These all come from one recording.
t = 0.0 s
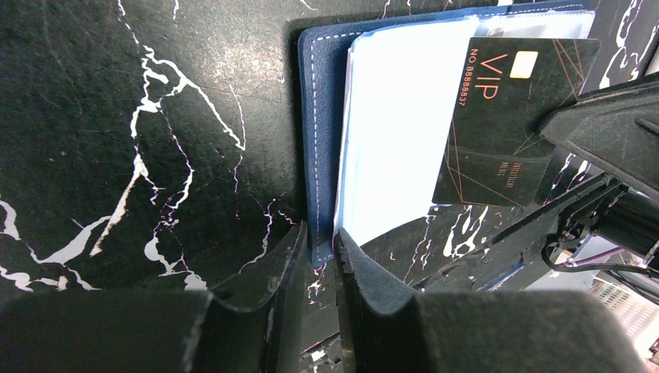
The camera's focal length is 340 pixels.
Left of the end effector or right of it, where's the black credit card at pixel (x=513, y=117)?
right
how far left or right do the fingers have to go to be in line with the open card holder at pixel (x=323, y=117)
right 2 millimeters
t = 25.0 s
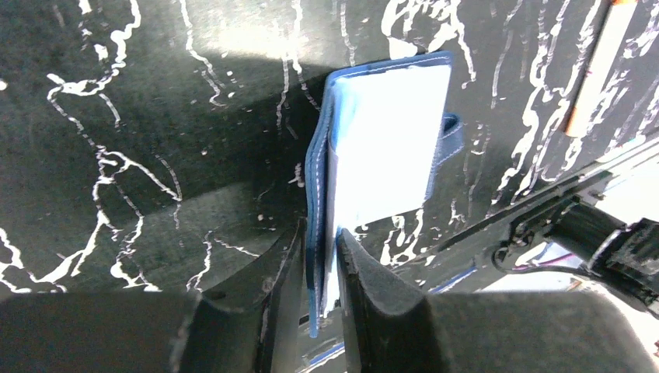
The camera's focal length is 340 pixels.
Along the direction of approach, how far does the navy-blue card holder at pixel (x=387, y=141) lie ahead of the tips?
63 millimeters
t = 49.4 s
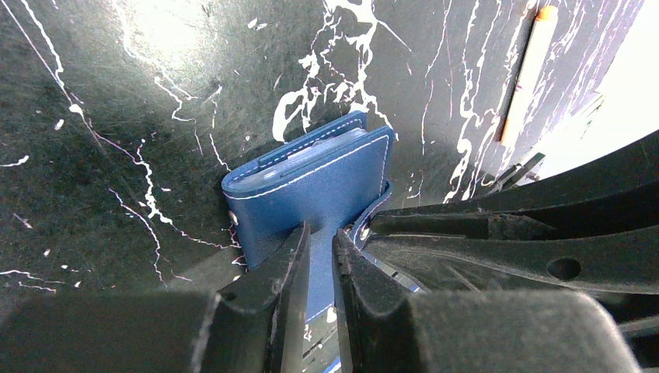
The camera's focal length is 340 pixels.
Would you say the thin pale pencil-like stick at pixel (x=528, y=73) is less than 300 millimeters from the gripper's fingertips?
yes
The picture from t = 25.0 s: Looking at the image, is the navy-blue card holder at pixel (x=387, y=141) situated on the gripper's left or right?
right
